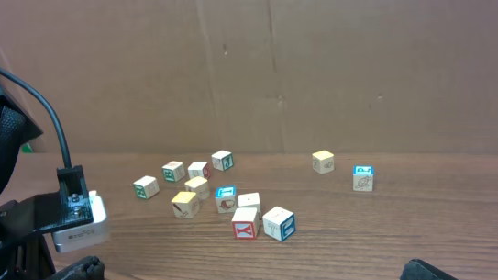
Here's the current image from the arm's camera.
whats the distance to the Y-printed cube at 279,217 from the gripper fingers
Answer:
About 296 millimetres straight-line.
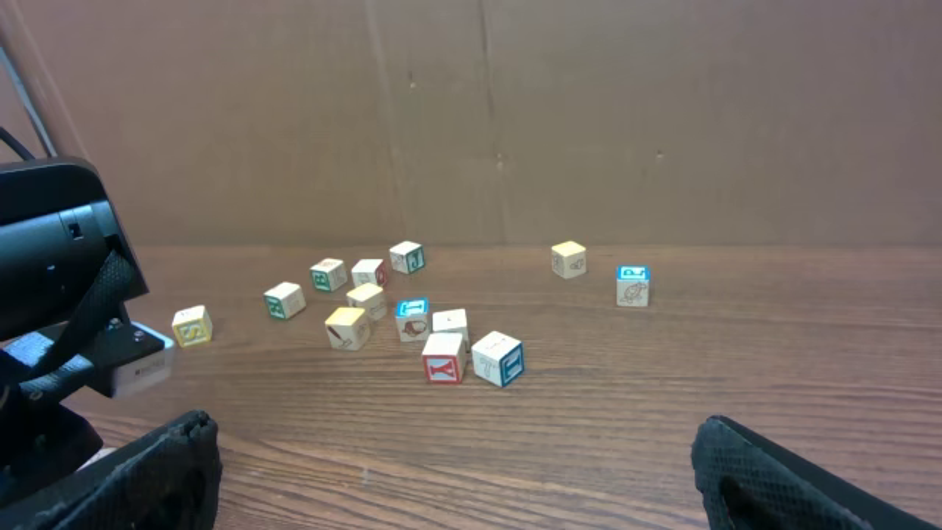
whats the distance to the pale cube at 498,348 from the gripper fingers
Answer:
About 299 millimetres straight-line.
